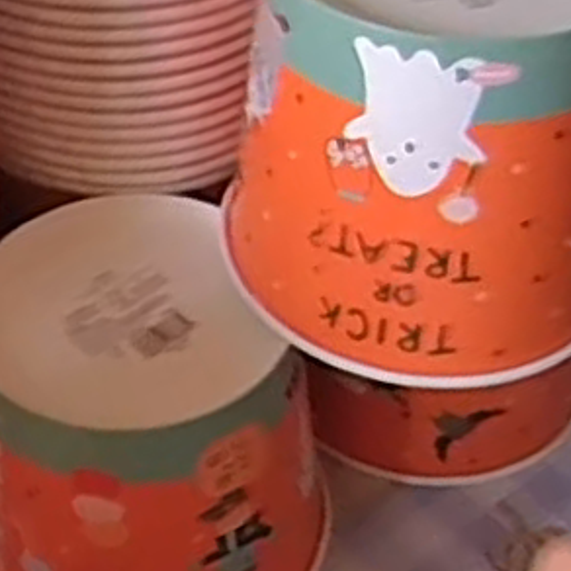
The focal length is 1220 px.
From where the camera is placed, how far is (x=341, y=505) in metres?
0.581

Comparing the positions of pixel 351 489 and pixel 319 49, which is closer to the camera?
pixel 319 49

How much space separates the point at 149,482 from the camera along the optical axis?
44.7 cm

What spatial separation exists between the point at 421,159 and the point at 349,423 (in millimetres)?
215

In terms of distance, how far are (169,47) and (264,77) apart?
0.071 metres

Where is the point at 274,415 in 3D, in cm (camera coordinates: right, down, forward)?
(-0.4, 4.9, 46.8)

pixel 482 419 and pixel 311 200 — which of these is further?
pixel 482 419

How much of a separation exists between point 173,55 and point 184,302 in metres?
0.098

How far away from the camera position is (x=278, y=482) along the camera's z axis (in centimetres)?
49.5

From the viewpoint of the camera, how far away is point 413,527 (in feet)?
1.907

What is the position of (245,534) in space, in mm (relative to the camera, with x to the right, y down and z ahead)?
(-16, 99, 488)

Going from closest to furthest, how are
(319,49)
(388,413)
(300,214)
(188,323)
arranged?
(319,49), (300,214), (188,323), (388,413)

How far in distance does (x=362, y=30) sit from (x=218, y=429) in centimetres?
15.9

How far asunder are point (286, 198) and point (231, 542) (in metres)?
0.144

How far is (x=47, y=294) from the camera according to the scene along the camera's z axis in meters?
0.484

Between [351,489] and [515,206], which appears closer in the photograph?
[515,206]

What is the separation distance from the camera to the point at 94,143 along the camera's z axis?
1.660 ft

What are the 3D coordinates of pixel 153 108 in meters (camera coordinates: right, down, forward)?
(-0.054, -0.073, 0.498)

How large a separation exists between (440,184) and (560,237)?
0.168ft

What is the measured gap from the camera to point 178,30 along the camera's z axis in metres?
0.472

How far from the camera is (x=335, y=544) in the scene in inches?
22.24

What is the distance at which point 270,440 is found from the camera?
0.473 metres

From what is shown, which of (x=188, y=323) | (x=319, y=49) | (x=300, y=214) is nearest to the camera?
(x=319, y=49)
